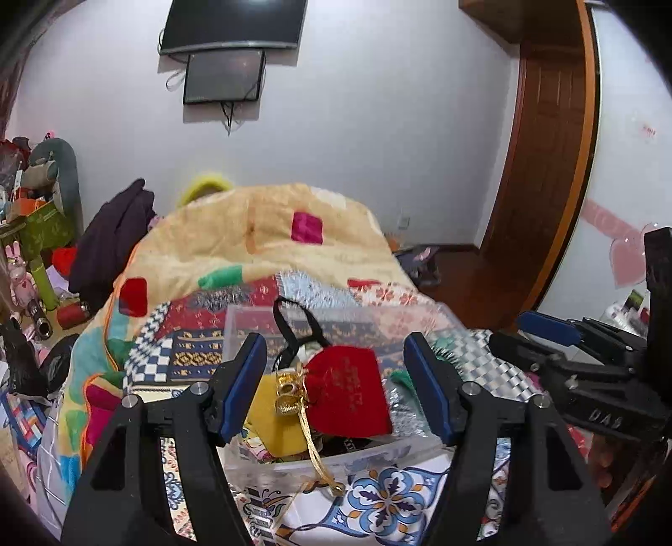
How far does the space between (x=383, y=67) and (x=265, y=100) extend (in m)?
0.720

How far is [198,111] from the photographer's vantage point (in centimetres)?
101.0

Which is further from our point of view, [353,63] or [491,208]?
[491,208]

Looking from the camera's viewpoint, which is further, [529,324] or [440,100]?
[440,100]

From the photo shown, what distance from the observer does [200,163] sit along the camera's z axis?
3.841ft

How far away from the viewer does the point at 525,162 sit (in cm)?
149.0

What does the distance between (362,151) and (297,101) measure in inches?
19.42

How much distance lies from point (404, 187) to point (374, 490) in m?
1.723

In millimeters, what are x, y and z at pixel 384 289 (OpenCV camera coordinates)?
(108, 40, 567)

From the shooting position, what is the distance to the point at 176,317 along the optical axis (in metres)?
0.337

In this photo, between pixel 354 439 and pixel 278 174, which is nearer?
pixel 354 439

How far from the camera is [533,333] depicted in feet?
0.525

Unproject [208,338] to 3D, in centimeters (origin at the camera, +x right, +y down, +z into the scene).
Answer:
(-16.2, 8.5, 29.3)

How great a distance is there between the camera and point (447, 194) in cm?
178.7

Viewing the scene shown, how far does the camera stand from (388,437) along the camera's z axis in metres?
0.156

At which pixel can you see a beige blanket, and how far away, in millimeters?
(235, 234), 593 millimeters

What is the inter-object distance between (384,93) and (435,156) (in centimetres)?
58.2

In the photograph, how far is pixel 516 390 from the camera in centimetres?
27.8

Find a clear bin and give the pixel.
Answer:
[336,462]
